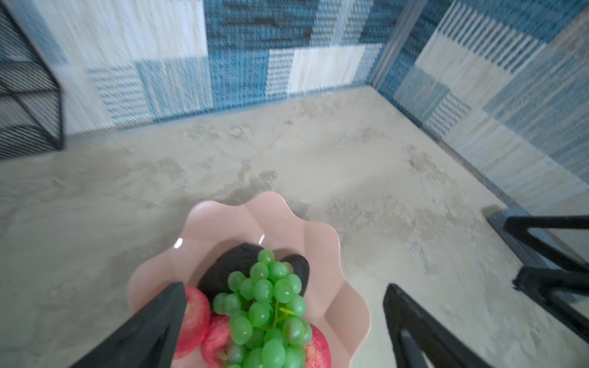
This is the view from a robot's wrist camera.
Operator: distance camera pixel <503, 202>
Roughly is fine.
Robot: 52 cm
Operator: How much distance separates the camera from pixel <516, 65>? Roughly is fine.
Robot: 45 cm
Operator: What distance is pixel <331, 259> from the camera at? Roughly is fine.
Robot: 28 cm
